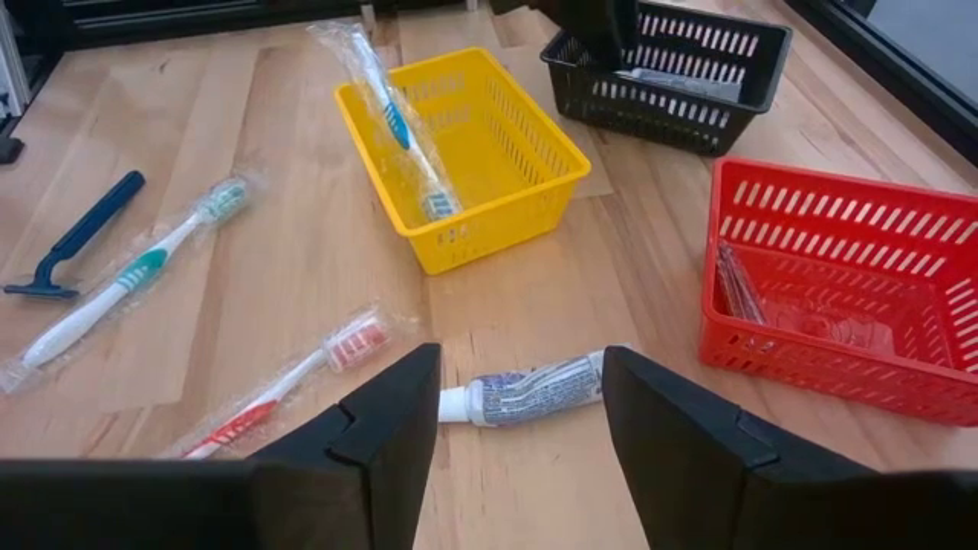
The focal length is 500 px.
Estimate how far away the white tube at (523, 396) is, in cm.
23.5
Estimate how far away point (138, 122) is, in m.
0.420
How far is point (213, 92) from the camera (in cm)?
44.3
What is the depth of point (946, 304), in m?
0.269
